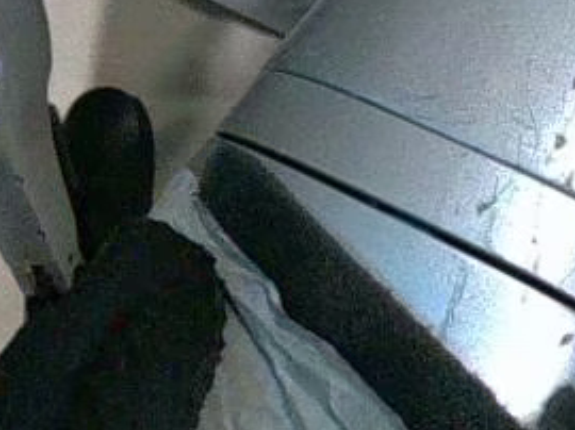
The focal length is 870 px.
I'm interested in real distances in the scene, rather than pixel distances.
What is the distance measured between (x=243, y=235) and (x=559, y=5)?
0.05m

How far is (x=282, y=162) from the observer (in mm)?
114

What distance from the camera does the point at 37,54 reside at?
0.50 m

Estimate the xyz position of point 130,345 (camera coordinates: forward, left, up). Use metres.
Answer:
(0.082, 0.014, -0.012)

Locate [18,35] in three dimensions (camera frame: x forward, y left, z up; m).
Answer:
(0.475, 0.137, 0.093)

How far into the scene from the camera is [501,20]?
116mm

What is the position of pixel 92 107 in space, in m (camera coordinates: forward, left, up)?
(0.606, 0.128, 0.072)

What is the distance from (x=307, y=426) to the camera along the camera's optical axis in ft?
0.33

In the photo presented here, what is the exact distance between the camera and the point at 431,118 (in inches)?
4.36

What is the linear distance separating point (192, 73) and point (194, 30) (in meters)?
0.03

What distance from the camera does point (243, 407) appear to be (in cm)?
10.3

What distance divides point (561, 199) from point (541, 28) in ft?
0.09

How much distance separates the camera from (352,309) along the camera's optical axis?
0.10 metres

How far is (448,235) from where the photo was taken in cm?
10.3

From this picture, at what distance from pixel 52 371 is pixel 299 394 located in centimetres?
3.4

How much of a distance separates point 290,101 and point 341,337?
0.04 meters

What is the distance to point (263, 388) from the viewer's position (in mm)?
103

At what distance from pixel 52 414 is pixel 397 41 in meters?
0.07
